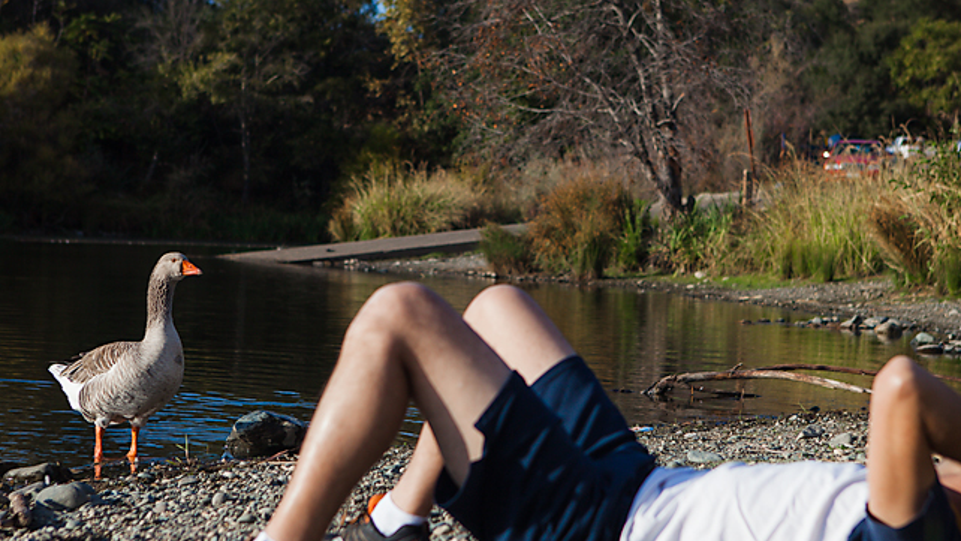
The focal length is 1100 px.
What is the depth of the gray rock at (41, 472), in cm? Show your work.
Edges: (2, 477), (71, 472)
Physical size ~ 30.7 cm
Apparent size = sqrt((71 - 2)**2 + (477 - 472)**2) = 69 px
Distance from the camera = focal length * physical size / apparent size = 1100 * 30.7 / 69 = 489.4 cm
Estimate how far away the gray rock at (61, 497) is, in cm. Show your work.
Edges: (35, 503), (95, 491)
Physical size ~ 24.2 cm
Apparent size = sqrt((95 - 35)**2 + (503 - 491)**2) = 61 px
Distance from the camera = focal length * physical size / apparent size = 1100 * 24.2 / 61 = 436.4 cm
